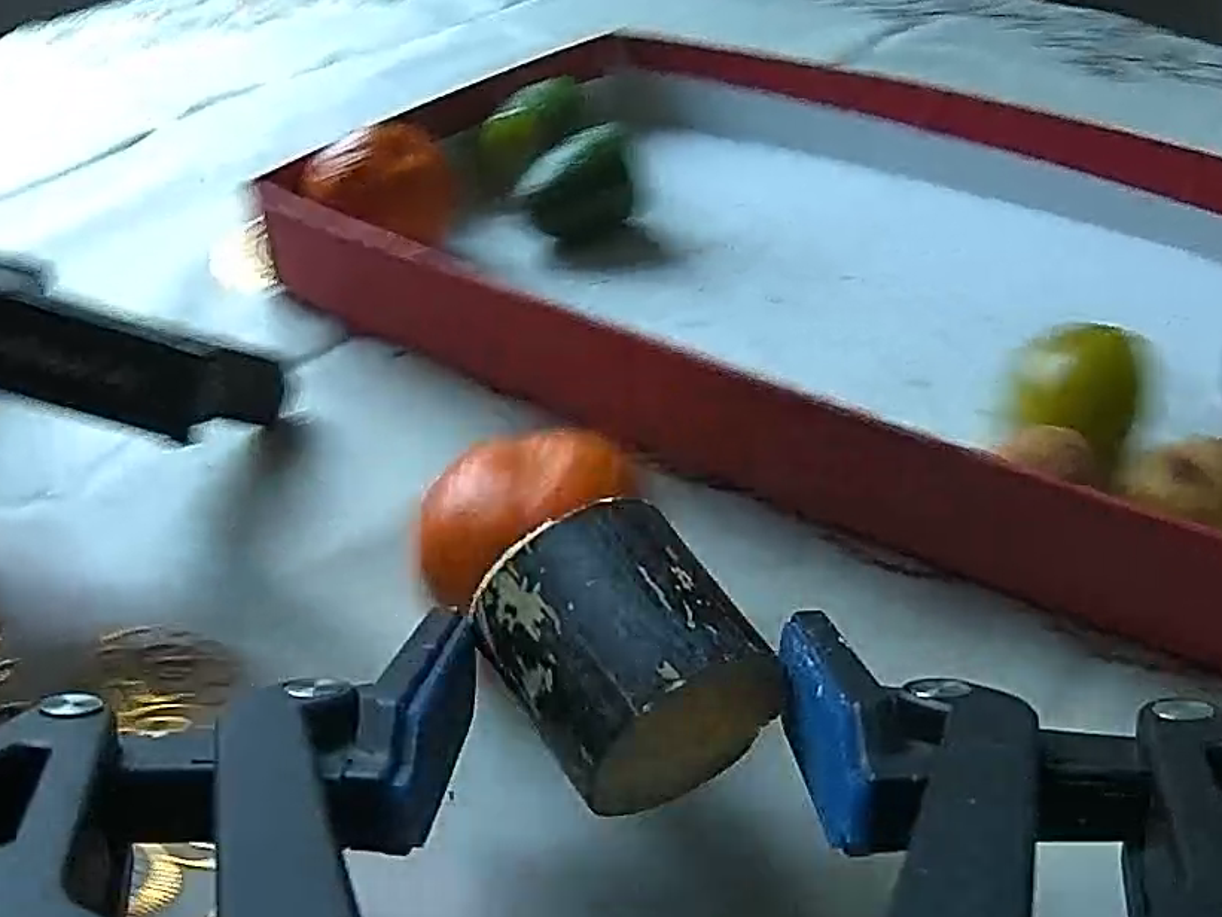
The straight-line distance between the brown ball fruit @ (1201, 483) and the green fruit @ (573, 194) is 19 centimetres.
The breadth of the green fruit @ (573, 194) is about 3 centimetres.
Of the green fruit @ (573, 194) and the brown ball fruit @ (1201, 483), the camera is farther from the green fruit.
